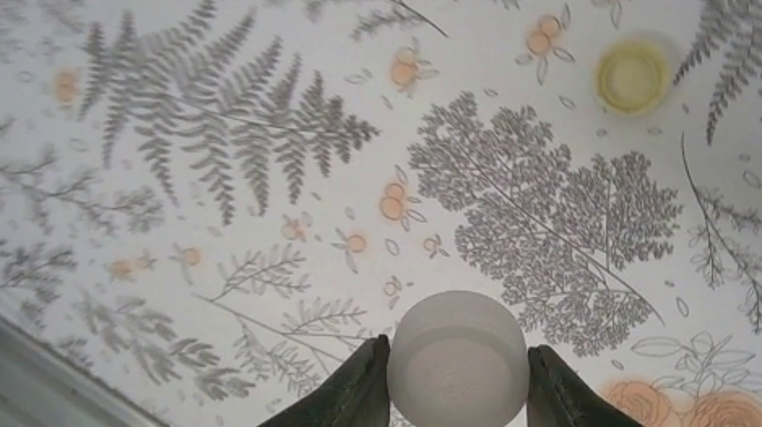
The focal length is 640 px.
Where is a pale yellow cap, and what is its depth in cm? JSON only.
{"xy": [634, 75], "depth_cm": 26.4}
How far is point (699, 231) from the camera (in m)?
0.267
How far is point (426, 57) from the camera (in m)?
0.281
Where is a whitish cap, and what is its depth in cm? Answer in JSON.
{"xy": [460, 361], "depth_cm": 13.6}
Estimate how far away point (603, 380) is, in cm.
28.4
